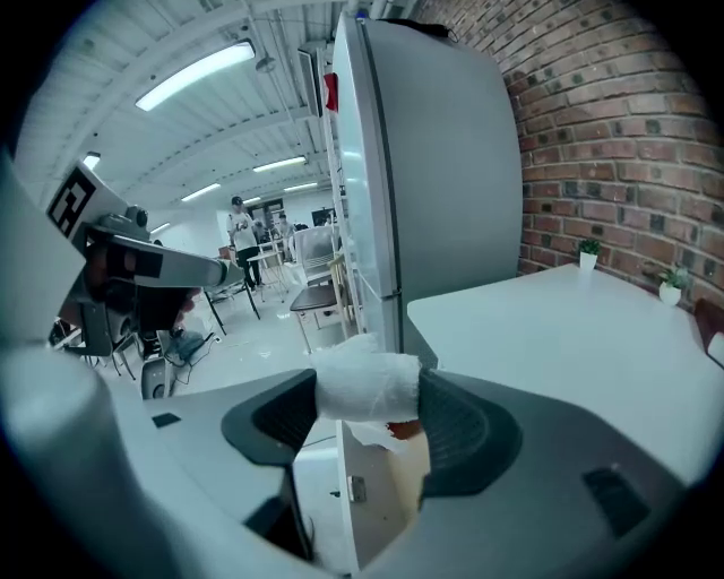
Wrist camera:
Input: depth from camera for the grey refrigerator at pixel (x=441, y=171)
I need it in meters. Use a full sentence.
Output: Measured from the camera, the grey refrigerator at pixel (x=441, y=171) is 0.348 m away.
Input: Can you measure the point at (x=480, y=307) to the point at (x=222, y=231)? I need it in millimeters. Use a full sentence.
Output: The Euclidean distance from the point at (x=480, y=307) to the point at (x=222, y=231) measures 5042 mm.
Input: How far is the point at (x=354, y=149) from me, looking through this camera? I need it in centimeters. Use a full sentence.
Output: The depth of the point at (x=354, y=149) is 37.0 cm.
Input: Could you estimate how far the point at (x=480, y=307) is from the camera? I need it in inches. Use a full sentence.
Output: From the lens, the point at (x=480, y=307) is about 9.2 in away.
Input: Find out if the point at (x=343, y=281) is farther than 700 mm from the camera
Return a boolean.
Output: true
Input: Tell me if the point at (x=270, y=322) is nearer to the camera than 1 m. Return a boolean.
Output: false
